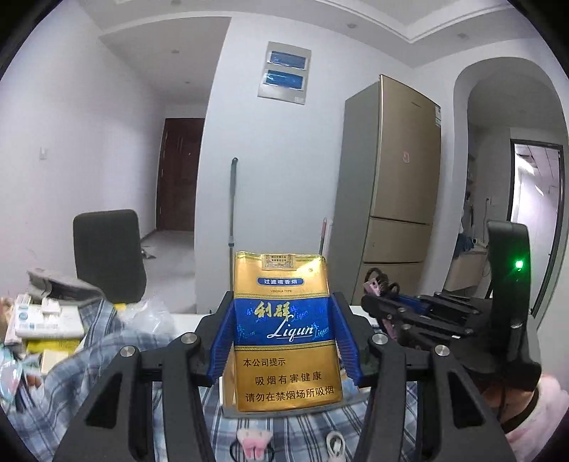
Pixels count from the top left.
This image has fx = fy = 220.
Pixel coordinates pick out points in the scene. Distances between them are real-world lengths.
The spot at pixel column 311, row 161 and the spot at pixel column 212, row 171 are 0.7 meters apart.
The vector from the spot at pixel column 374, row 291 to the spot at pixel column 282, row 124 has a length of 1.4 meters.
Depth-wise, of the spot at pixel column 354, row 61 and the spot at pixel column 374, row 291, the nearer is the spot at pixel column 374, row 291.
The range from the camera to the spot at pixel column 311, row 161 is 1.4 meters.
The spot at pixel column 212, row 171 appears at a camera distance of 1.3 meters.
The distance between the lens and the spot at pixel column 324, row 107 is 1.3 meters.
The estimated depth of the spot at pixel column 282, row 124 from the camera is 1.3 meters.
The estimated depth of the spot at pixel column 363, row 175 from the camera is 1.2 meters.
